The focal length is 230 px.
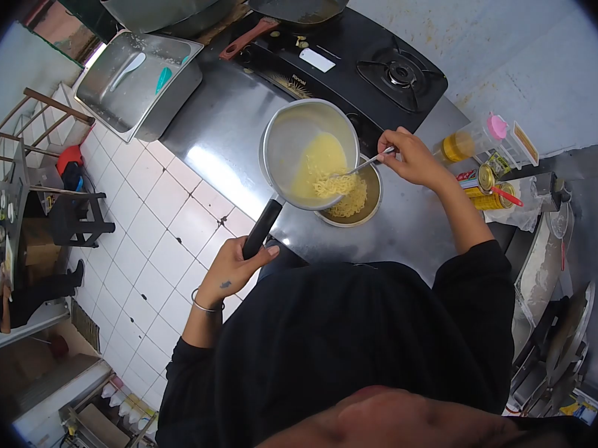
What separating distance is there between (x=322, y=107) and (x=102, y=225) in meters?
1.96

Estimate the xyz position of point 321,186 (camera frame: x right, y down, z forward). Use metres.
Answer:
(0.043, -0.071, 0.429)

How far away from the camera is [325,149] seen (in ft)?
1.41

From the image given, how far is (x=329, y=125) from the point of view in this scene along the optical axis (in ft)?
1.38

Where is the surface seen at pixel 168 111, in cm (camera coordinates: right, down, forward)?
(-36.0, -30.8, 50.0)

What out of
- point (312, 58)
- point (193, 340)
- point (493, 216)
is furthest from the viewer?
point (493, 216)

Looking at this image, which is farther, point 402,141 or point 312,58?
point 312,58

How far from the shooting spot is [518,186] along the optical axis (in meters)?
0.45

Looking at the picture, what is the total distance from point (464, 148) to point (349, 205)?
39.4 centimetres

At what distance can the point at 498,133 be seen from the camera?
0.35 metres

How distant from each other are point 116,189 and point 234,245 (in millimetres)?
1846

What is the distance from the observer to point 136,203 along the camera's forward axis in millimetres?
1444

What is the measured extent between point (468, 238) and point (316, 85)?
0.46 m

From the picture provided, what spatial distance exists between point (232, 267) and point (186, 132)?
49.3 centimetres

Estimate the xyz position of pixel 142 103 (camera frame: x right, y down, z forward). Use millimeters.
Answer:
(-553, -421, 584)

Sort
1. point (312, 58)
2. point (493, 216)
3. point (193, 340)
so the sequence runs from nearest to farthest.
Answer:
1. point (193, 340)
2. point (312, 58)
3. point (493, 216)

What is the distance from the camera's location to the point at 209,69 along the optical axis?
0.56m

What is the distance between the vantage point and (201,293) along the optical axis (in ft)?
1.00

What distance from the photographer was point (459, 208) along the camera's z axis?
0.30 meters

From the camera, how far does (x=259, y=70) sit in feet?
1.72

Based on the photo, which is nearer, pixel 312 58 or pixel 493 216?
pixel 312 58

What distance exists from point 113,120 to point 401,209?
0.99 meters
